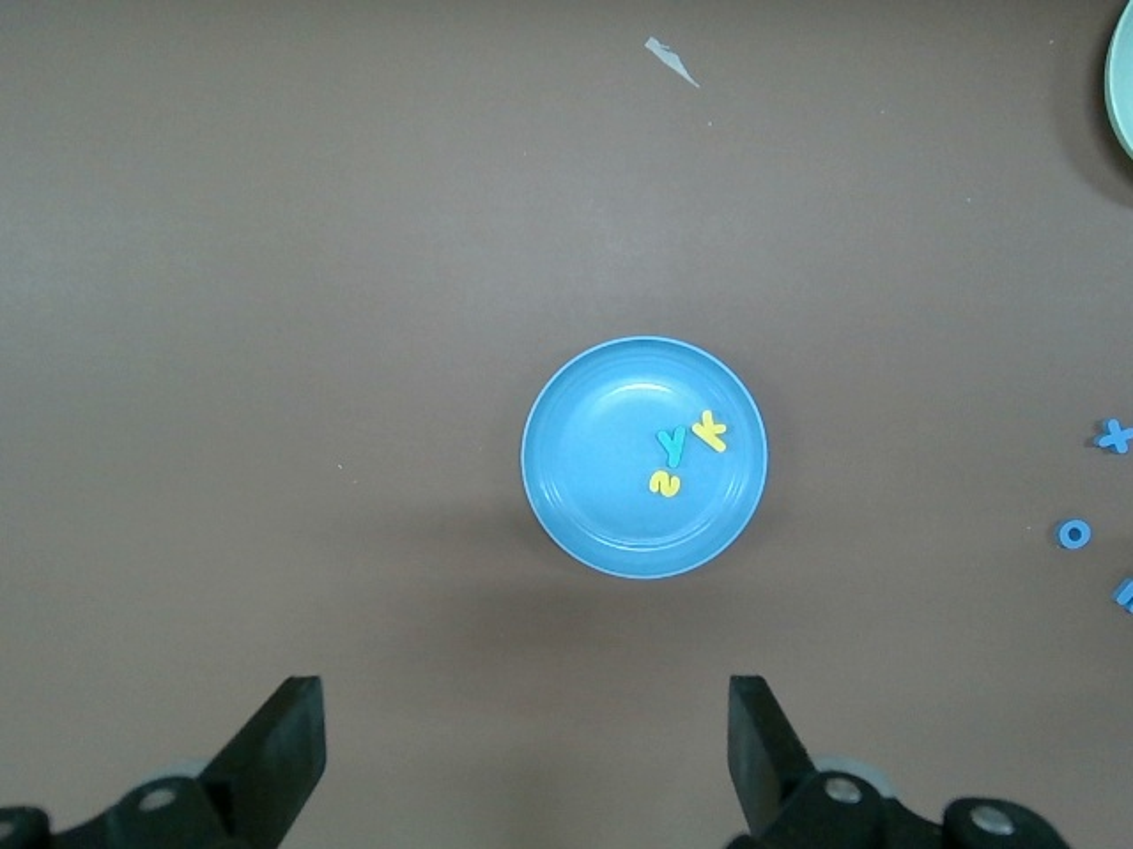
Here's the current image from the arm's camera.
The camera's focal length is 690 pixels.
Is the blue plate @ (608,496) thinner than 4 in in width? No.
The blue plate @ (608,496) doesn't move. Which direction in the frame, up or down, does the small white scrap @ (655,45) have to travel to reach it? Down.
